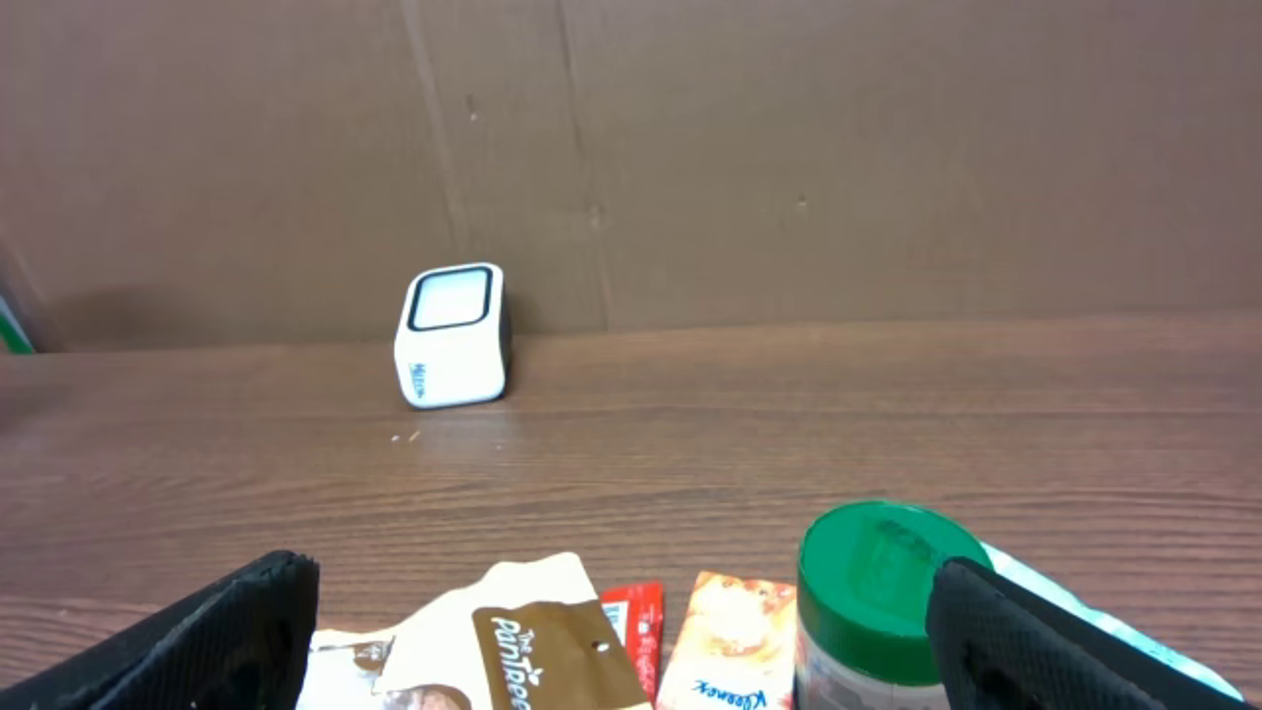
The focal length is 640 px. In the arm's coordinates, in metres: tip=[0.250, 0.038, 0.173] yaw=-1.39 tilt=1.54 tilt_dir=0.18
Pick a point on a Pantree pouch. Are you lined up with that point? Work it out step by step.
Pantree pouch: at (509, 647)
Going straight down, the gripper lands: below the picture
Error right in the picture ≈ -0.072 m
Error up in the picture ≈ 0.127 m
Picture right, in the arm's axes = (cos(yaw), sin(yaw)) = (cos(-1.39), sin(-1.39)) = (0.180, -0.984)
Picture up, in the arm's axes = (-sin(yaw), cos(yaw)) = (0.984, 0.180)
Move = error right × picture right + error up × picture up = -0.072 × (0.180, -0.984) + 0.127 × (0.984, 0.180) = (0.112, 0.094) m
Target = tip + move = (0.250, 0.038) + (0.112, 0.094) = (0.362, 0.132) m
Length of the move = √(0.112² + 0.094²) = 0.146 m
Lined up (within 0.02 m)? 0.146 ≥ 0.02, so no
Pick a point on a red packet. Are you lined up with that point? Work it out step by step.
Red packet: at (628, 602)
Going straight down, the gripper lands: below the picture
Error right in the picture ≈ -0.021 m
Error up in the picture ≈ 0.162 m
Picture right, in the arm's axes = (cos(yaw), sin(yaw)) = (cos(-1.39), sin(-1.39)) = (0.180, -0.984)
Picture up, in the arm's axes = (-sin(yaw), cos(yaw)) = (0.984, 0.180)
Move = error right × picture right + error up × picture up = -0.021 × (0.180, -0.984) + 0.162 × (0.984, 0.180) = (0.156, 0.050) m
Target = tip + move = (0.250, 0.038) + (0.156, 0.050) = (0.406, 0.088) m
Length of the move = √(0.156² + 0.050²) = 0.164 m
Lined up (within 0.02 m)? 0.164 ≥ 0.02, so no
